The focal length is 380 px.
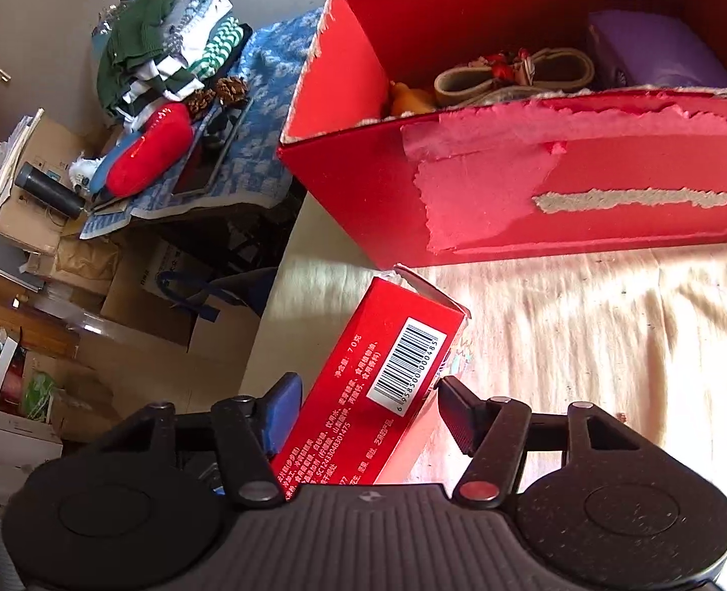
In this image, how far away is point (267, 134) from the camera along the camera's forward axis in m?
0.411

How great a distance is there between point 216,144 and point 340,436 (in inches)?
17.62

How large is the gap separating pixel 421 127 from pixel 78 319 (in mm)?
2667

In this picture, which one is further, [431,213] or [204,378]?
[204,378]

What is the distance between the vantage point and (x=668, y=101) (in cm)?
8.7

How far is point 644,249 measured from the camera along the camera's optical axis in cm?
18.3

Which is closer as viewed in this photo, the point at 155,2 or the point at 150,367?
the point at 155,2

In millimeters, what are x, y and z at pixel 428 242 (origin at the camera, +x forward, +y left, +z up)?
(213, -37, 31)

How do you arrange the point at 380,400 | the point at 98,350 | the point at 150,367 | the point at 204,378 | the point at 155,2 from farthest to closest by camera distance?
the point at 98,350
the point at 150,367
the point at 204,378
the point at 155,2
the point at 380,400

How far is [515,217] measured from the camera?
0.178m

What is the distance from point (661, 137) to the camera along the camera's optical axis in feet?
0.341

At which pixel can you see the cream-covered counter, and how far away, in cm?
(598,340), 18.4 cm

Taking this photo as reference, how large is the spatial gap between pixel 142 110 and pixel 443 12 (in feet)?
1.852

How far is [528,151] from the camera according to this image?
131 mm

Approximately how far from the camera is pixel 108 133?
2.877ft

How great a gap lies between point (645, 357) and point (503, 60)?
225 millimetres

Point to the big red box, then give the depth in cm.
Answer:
(572, 199), 15.5 cm

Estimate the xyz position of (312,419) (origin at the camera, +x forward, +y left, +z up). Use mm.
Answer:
(136, 19, -46)

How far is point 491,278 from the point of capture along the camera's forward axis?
22.3cm
